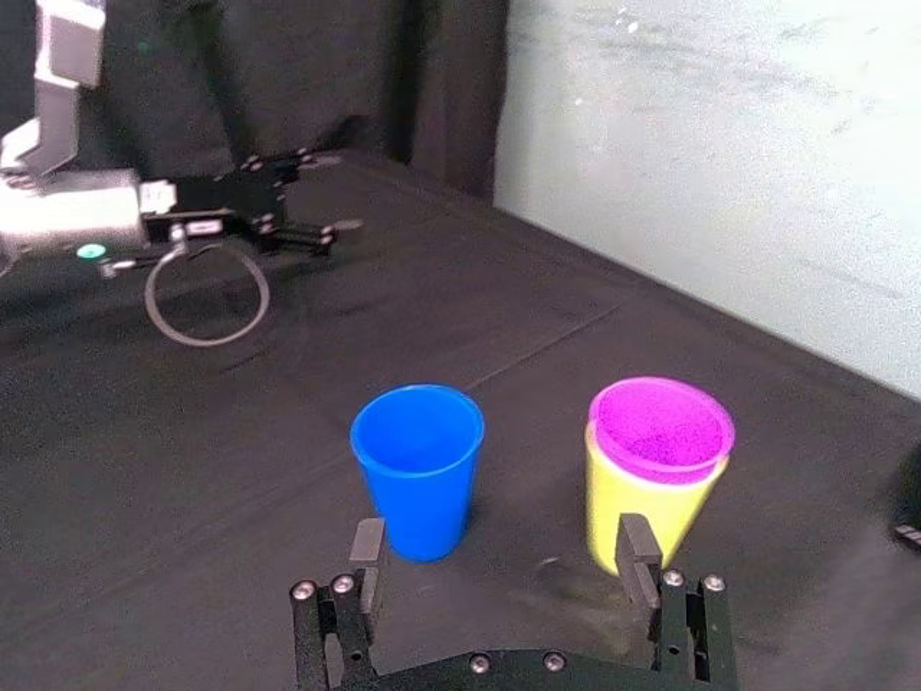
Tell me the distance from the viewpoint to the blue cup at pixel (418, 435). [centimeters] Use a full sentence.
In camera coordinates, the blue cup at pixel (418, 435) has a depth of 32 centimeters.

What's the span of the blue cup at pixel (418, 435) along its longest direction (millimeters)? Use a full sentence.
End to end, the blue cup at pixel (418, 435) spans about 90 millimeters.

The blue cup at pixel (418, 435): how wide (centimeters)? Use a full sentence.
A grasp on the blue cup at pixel (418, 435) requires a jaw opening of about 6 centimeters.

